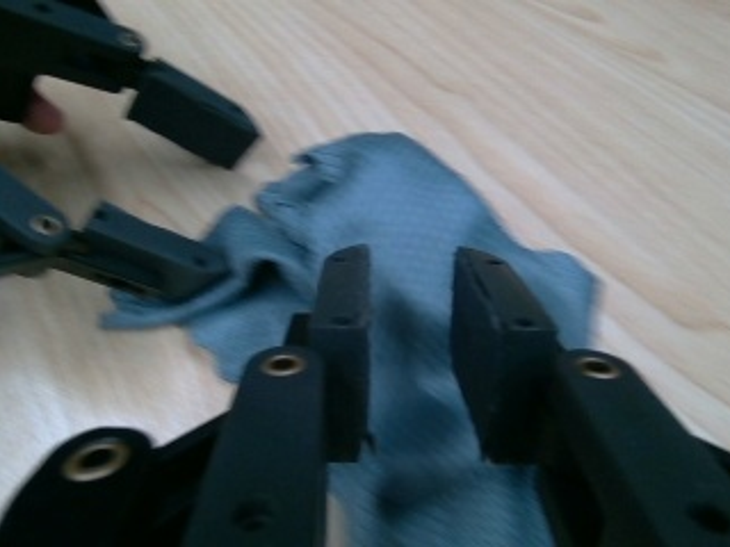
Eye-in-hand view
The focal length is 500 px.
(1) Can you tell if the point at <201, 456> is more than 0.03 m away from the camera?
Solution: Yes
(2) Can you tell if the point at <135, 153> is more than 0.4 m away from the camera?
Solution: No
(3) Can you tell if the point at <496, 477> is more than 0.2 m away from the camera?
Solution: No
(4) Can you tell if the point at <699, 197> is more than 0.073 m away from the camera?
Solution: Yes
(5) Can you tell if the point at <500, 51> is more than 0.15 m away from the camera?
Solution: Yes
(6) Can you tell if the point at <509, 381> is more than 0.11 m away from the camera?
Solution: No
